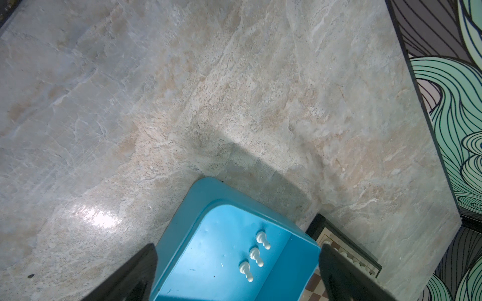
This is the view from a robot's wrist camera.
Prompt: Is the gripper situated to the left of the blue tray seen at <208, 239>?
Response: no

Prompt: Lateral avoidance of the tiny white plastic pawn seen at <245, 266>: which direction should the gripper move?
Response: left

